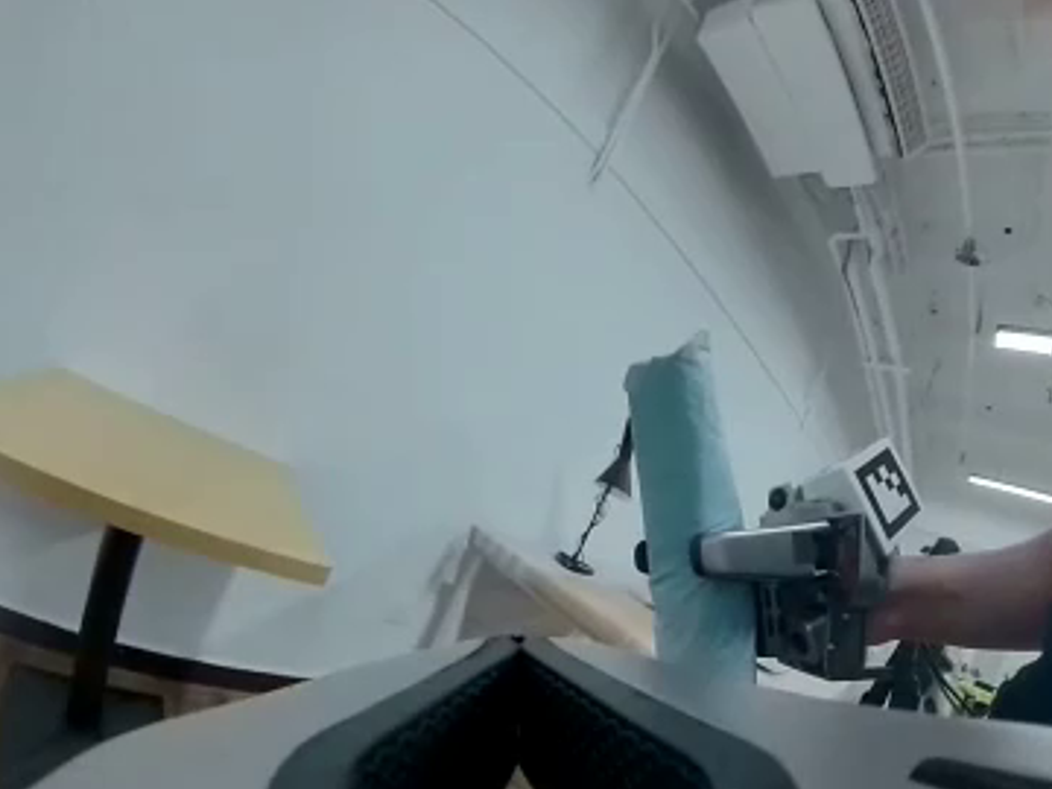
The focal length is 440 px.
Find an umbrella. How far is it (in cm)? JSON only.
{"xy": [688, 515], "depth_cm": 25.9}
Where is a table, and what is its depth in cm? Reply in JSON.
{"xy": [118, 474], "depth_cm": 49.8}
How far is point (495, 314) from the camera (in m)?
1.375
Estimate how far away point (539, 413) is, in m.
1.551
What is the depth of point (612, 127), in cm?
149.2
